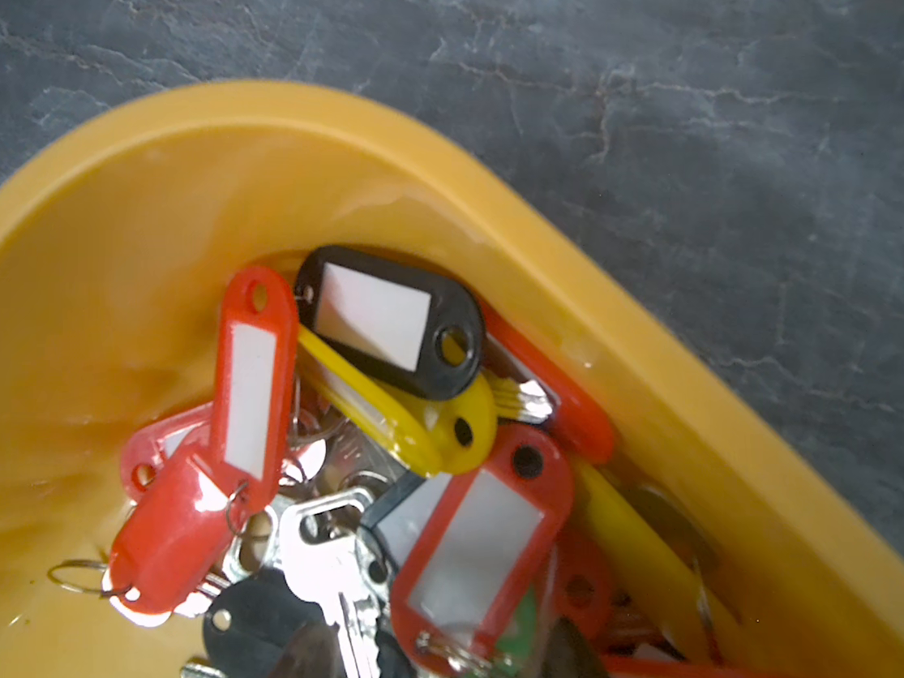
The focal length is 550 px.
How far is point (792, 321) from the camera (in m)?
0.122
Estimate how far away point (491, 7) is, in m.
0.139
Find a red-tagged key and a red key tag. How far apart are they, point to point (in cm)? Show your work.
Red-tagged key: at (578, 423), depth ≈ 9.6 cm
Red key tag: at (476, 559), depth ≈ 9.9 cm
Gap in the image plane ≈ 2.9 cm
Depth gap = 9.9 - 9.6 = 0.3 cm
Total distance = sqrt(gap in the image plane^2 + depth gap^2) = sqrt(2.9^2 + 0.3^2) = 2.9 cm
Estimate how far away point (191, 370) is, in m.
0.128
